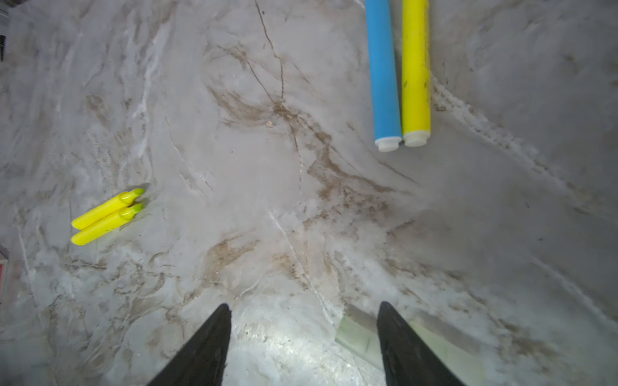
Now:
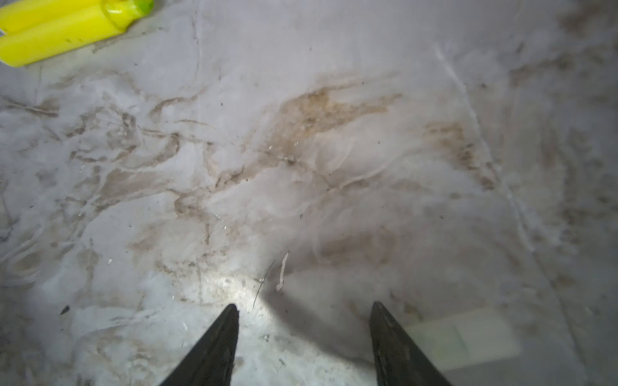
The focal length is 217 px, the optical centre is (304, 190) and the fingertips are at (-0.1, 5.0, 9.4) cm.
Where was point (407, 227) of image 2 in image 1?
[273, 316]
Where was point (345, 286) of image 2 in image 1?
[251, 356]
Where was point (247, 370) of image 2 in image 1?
out of view
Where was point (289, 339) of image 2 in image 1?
out of view
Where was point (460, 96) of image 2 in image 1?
[284, 238]
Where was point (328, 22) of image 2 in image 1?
[221, 203]
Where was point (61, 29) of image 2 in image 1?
[103, 226]
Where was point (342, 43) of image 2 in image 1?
[229, 214]
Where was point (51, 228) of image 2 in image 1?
[108, 337]
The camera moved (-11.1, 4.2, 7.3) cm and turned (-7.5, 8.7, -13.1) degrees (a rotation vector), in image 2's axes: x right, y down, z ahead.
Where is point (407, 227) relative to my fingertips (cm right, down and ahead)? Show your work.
Same point in image 1: (273, 316)
Lens distortion: small
Without the rotation = (273, 316) rotated by (7.5, -8.7, 13.1) degrees = (217, 272)
Disparity in x = 217 - 407 = -190 px
Pixels from centre = 217 - 304 = -87 px
Depth = (focal length · move right - pixels from centre · move ahead) / disparity = (217 · (-11.1) - (-87) · 7.3) / (-190) = (-2408.7 - (-635.1)) / (-190) = -1773.6 / (-190) = 9.3 cm
Right of the camera = (x - centre x) · depth / focal length = (407 - 304) · 9.3 / 217 = 4.4 cm
Down from the camera = (y - centre y) · depth / focal length = (227 - 190) · 9.3 / 217 = 1.6 cm
From the fingertips = (right, down, depth) - fingertips = (4.4, 1.6, 9.3) - (-0.1, 5.0, 9.4) = (4.5, -3.4, -0.1) cm
If I closed now, would that point be between the fingertips? no
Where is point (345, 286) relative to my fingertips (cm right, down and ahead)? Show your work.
Same point in image 1: (251, 356)
Lens distortion: small
Without the rotation = (251, 356) rotated by (7.5, -8.7, 13.1) degrees = (188, 304)
Disparity in x = 188 - 345 = -157 px
Pixels from centre = 188 - 304 = -116 px
Depth = (focal length · move right - pixels from centre · move ahead) / disparity = (217 · (-11.1) - (-116) · 7.3) / (-157) = (-2408.7 - (-846.8)) / (-157) = -1561.9 / (-157) = 9.9 cm
Right of the camera ≈ 1.9 cm
Down from the camera ≈ 4.1 cm
From the fingertips = (right, down, depth) - fingertips = (1.9, 4.1, 9.9) - (-0.1, 5.0, 9.4) = (2.0, -0.9, 0.5) cm
If I closed now, would that point be between the fingertips? maybe
